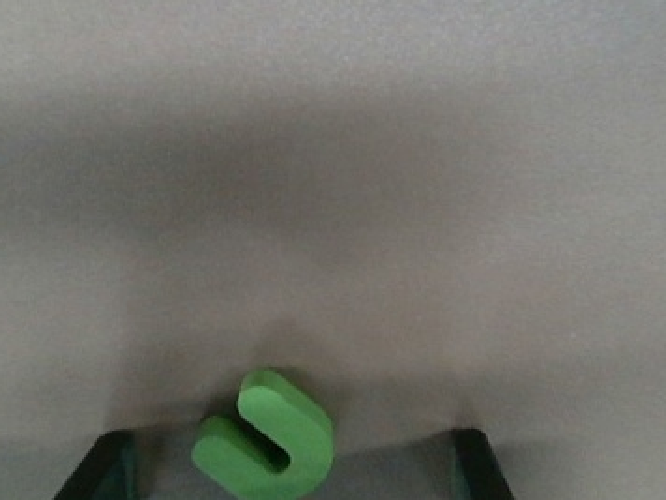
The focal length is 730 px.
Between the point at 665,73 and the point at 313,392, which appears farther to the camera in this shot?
the point at 313,392

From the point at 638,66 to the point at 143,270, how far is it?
100mm

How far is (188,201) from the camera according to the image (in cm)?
13.7

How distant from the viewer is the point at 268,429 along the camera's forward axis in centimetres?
14.3

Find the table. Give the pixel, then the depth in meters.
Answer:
[487, 25], 0.126 meters

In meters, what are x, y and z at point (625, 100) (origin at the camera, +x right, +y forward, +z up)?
(0.054, 0.130, 0.027)

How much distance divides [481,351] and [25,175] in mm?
95

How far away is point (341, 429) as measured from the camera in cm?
15.2

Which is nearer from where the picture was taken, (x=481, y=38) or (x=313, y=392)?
(x=481, y=38)

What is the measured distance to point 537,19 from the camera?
0.126m

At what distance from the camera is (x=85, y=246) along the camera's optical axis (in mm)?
140

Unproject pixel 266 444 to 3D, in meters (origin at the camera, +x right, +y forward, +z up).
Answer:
(-0.014, 0.152, -0.040)

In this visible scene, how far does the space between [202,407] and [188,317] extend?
0.065 feet

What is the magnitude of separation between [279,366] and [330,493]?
31mm

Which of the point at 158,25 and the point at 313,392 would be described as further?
the point at 313,392

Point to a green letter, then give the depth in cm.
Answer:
(304, 452), 14.5 cm

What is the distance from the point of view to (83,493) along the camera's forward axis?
0.132 meters

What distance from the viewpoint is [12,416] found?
5.97 inches

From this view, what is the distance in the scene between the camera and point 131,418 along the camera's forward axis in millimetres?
151
